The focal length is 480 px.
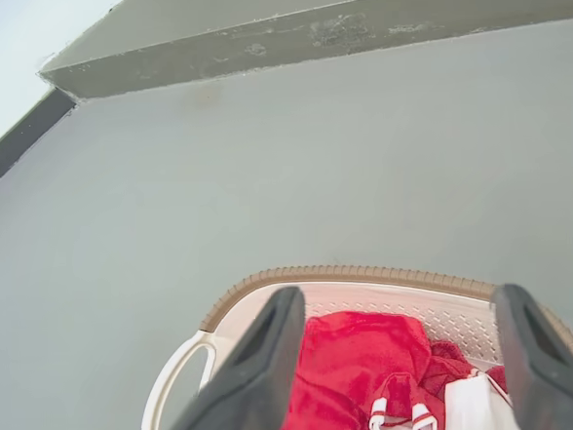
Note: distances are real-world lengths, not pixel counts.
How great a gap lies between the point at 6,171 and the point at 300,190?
695 mm

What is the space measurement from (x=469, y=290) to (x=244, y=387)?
223 millimetres

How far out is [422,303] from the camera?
30.6 centimetres

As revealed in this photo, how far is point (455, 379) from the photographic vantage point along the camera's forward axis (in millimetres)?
324

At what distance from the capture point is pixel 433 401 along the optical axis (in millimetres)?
308

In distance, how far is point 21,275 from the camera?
810 millimetres

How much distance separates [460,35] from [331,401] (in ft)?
1.451

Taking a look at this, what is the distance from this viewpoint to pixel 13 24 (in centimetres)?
86.8

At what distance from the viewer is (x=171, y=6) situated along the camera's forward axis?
0.803 m

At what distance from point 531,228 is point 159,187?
1.701ft

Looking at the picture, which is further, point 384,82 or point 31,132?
point 31,132

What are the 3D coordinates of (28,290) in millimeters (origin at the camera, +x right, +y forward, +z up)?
(-377, 782, -115)

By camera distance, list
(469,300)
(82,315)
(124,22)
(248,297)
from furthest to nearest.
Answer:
1. (124,22)
2. (82,315)
3. (248,297)
4. (469,300)

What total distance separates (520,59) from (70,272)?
66.2 cm

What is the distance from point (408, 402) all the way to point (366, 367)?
42 millimetres

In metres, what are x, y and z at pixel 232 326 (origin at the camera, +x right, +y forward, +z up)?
(-0.040, 0.373, -0.086)

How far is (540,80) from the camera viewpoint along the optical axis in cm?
47.1

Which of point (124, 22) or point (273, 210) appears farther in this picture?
point (124, 22)

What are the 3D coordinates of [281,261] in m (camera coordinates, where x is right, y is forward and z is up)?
(-0.004, 0.545, -0.053)

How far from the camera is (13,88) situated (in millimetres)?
934

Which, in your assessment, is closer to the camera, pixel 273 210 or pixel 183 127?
pixel 273 210

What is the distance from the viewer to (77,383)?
63.2 centimetres

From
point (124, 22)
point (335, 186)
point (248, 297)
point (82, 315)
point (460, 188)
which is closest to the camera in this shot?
point (248, 297)
